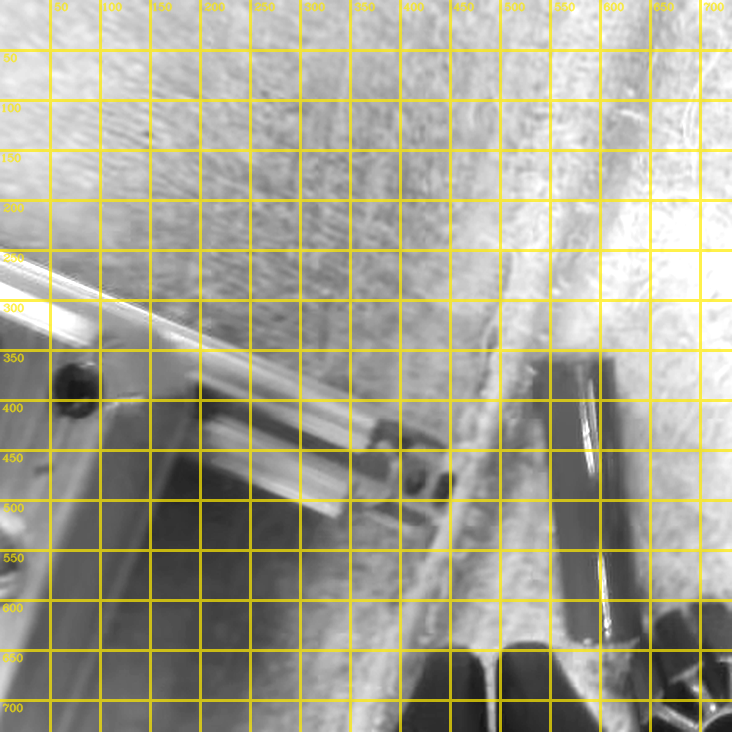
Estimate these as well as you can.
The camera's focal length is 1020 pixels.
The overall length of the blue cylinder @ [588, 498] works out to 6.5 cm.
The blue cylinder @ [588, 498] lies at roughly 23.0 cm from the camera.
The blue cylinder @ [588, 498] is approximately 1.7 cm in width.
